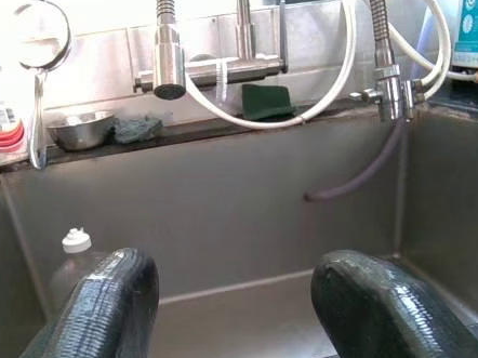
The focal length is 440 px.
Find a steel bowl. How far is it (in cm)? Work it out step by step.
Location: (74, 131)
Opposite edges: (51, 136), (112, 127)
Apparent size = √((112 - 51)² + (136 - 127)²) = 62 px
Real size ≈ 7.1 cm
Depth = focal length × real size / apparent size = 440 × 7.1 / 62 = 50.4 cm
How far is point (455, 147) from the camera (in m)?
0.477
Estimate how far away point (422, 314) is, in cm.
6.7
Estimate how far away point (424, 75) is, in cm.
53.3
